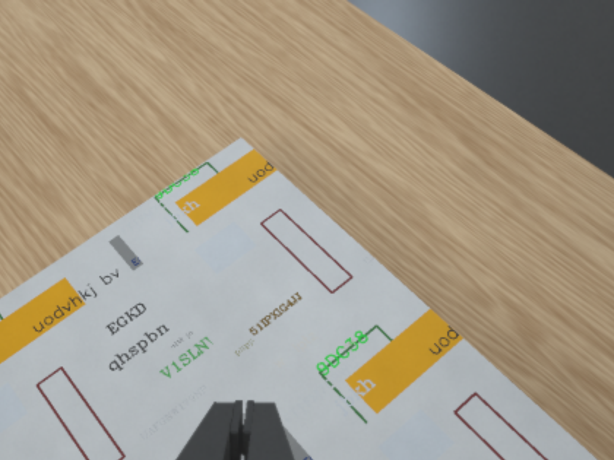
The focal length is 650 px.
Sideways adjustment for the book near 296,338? Right by 0.015 m
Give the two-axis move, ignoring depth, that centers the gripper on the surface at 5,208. Left by 0.120 m, up by 0.037 m
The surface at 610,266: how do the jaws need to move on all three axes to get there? Right by 0.143 m, up by 0.019 m, forward by 0.104 m
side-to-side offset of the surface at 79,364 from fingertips Left by 0.067 m
